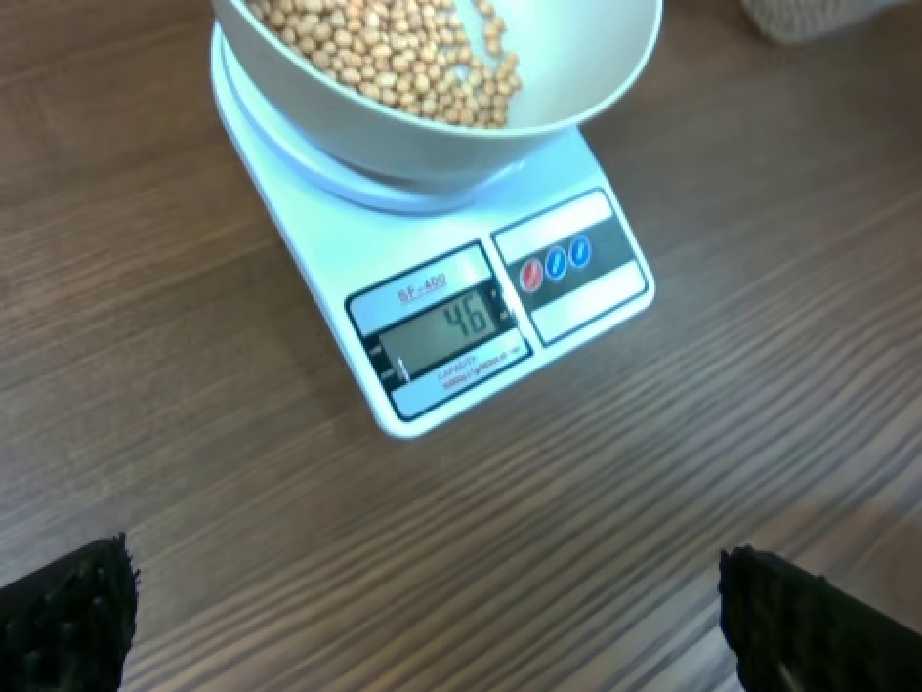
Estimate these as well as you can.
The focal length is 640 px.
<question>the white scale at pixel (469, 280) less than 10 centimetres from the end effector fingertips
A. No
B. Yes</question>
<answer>A</answer>
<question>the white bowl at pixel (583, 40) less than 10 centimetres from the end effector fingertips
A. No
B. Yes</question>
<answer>A</answer>
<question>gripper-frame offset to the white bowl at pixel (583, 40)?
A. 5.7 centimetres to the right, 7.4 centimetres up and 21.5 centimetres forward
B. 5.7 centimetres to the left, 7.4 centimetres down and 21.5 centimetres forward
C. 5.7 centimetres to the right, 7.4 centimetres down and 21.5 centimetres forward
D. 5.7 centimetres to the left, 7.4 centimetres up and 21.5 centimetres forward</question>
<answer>A</answer>
